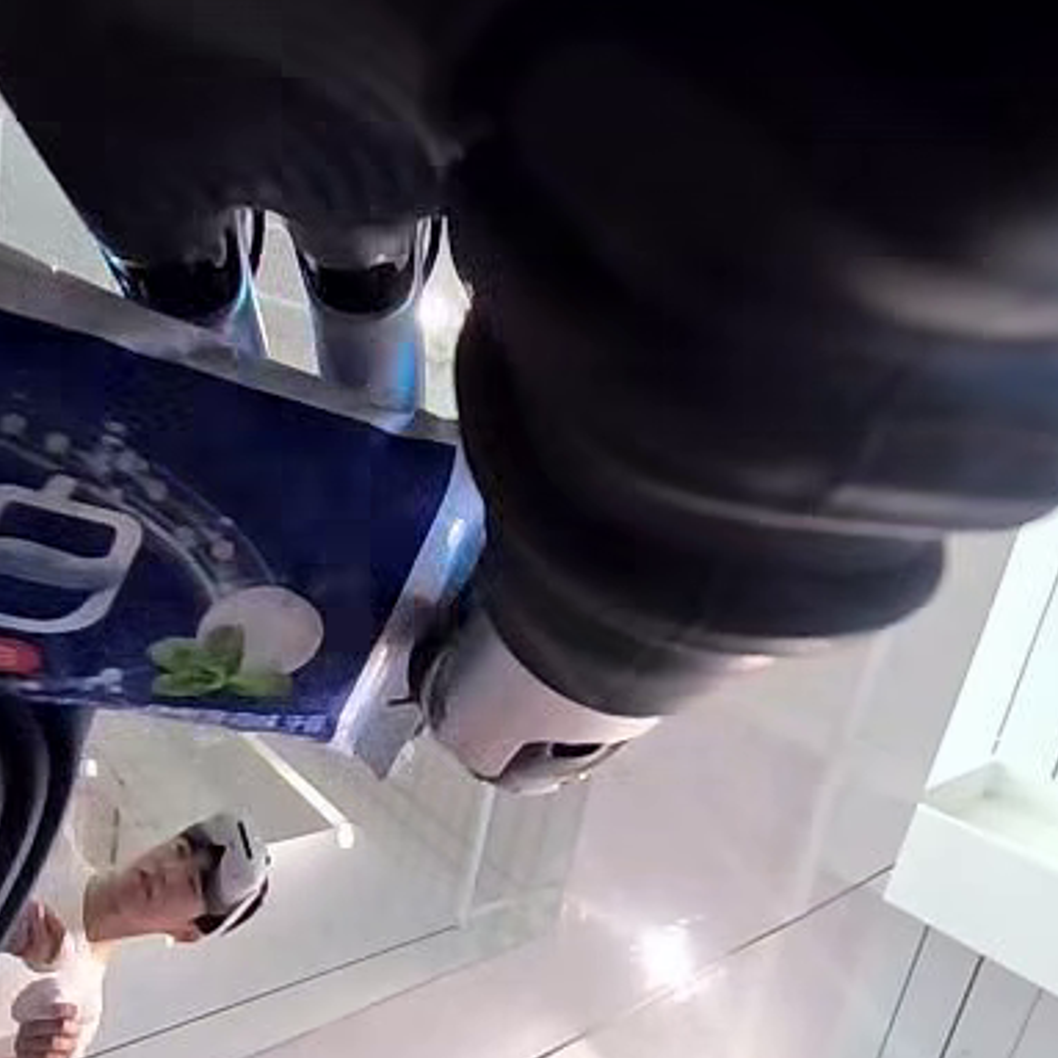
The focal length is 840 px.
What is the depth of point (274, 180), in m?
0.07
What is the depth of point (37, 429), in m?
0.10
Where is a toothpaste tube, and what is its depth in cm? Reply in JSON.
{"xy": [92, 509], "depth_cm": 10.2}
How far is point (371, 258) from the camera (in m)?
0.09
